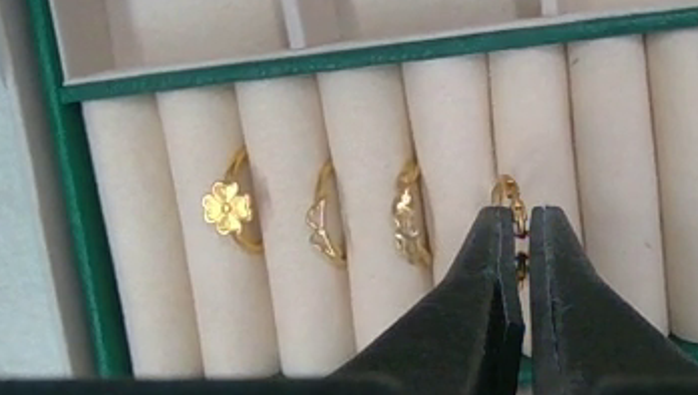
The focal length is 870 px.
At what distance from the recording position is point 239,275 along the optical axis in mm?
184

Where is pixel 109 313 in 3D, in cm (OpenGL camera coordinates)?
(-4.7, -2.3, -19.1)

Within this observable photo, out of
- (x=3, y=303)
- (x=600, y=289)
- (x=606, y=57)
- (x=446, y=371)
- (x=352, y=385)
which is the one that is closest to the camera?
(x=352, y=385)

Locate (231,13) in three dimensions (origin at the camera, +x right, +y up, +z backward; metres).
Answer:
(-0.023, 0.039, -0.188)

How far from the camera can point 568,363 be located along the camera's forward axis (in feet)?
0.261

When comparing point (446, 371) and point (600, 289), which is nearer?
point (446, 371)

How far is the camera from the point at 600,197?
0.163 metres

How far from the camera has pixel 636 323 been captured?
0.297 feet

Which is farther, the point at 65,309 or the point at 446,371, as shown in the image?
the point at 65,309

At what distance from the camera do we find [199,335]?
0.626 ft

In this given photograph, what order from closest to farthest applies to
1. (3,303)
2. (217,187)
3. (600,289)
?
(600,289) → (217,187) → (3,303)

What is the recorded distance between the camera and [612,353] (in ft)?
0.267

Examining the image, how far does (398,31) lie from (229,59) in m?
0.034

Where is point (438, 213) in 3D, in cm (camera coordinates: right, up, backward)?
(1.8, -0.3, -17.1)

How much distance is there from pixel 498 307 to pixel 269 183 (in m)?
0.087

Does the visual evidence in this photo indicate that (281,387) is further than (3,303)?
No

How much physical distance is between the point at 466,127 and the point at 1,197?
14.6 cm

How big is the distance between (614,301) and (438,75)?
76 millimetres

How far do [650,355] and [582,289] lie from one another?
21 mm

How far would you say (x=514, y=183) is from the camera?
0.536 feet

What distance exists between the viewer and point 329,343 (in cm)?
18.3

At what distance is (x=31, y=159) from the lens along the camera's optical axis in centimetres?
18.1
